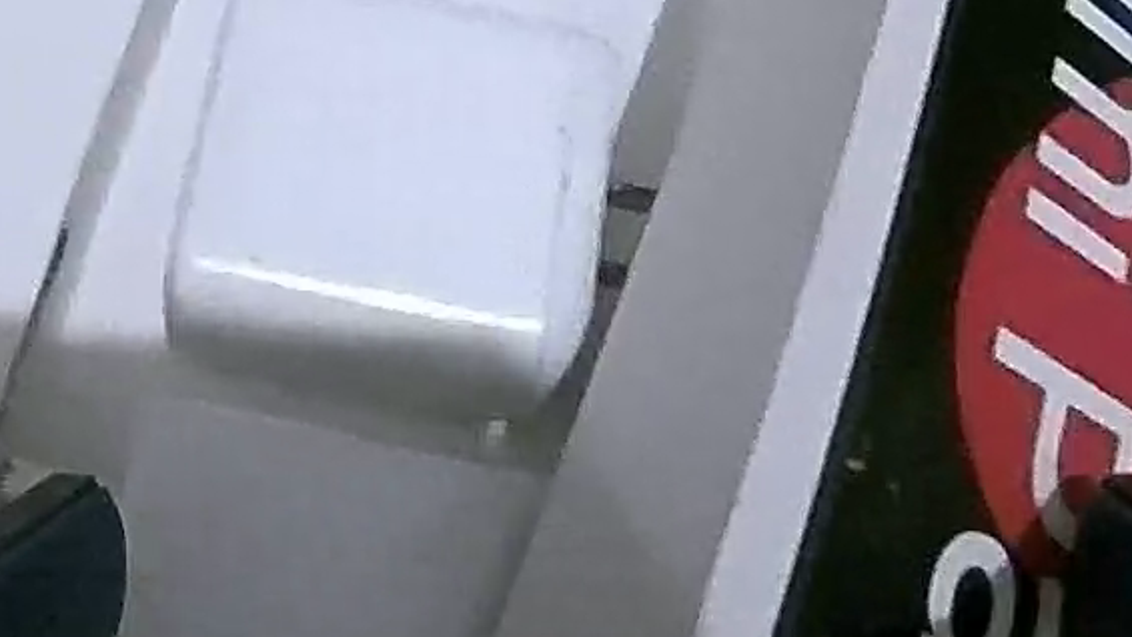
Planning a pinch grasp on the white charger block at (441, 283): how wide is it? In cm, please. 5.3 centimetres.
